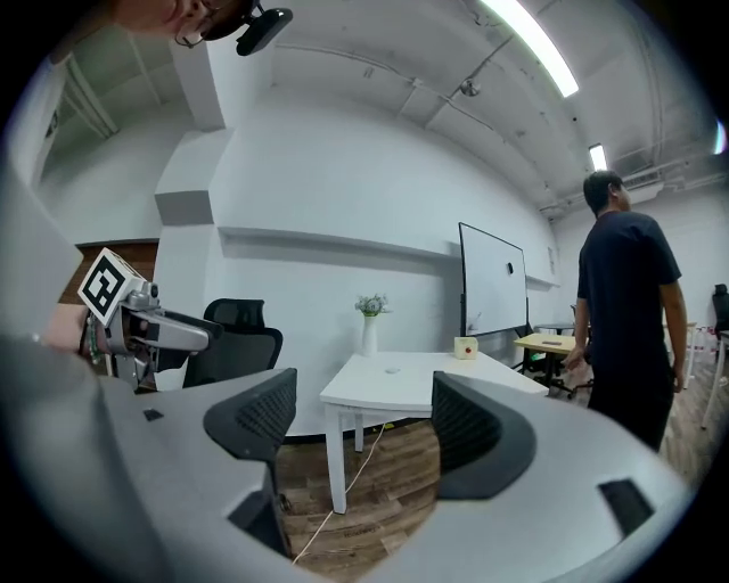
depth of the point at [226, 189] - 82.6 centimetres
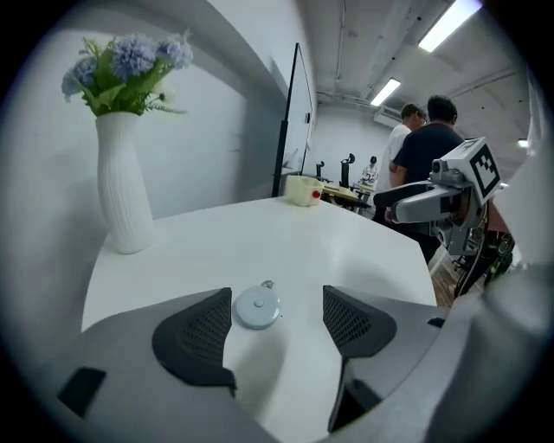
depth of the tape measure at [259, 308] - 13.2 centimetres
